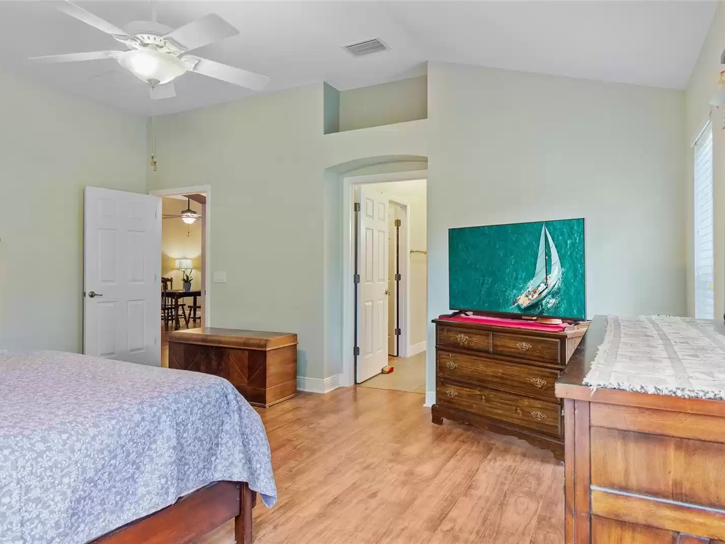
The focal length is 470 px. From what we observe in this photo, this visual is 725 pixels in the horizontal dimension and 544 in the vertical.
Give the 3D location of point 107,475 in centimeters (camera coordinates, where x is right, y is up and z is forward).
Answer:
(-75, -60, 140)

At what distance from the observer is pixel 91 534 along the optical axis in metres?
1.35

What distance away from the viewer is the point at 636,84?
3.10 metres

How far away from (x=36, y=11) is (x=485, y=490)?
3.99 meters

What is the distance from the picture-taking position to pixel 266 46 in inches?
142

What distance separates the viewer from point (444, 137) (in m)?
3.89

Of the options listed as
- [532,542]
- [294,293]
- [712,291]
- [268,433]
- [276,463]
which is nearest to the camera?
[532,542]

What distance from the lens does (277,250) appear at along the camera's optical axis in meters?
4.72

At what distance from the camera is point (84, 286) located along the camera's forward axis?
468 cm

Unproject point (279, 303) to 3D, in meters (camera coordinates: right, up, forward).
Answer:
(-0.82, -0.32, 4.71)

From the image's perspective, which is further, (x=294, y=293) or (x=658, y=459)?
(x=294, y=293)

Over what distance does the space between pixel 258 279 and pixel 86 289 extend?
1.65 m

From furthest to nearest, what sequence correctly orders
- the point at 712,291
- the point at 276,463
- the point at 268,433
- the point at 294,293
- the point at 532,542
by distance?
the point at 294,293, the point at 268,433, the point at 276,463, the point at 712,291, the point at 532,542

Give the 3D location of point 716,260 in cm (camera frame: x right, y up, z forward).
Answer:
(162, 5, 216)

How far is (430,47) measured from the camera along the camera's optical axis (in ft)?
11.7

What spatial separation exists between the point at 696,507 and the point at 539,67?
318 centimetres

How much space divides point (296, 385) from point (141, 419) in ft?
9.81

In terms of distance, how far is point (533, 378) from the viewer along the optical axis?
9.66 feet

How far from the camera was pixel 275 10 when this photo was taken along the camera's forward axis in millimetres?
3031

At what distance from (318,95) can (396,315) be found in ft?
9.86

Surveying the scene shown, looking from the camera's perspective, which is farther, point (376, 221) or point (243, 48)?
point (376, 221)

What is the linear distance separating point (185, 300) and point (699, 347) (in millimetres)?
10716

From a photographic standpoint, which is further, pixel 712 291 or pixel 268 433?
pixel 268 433
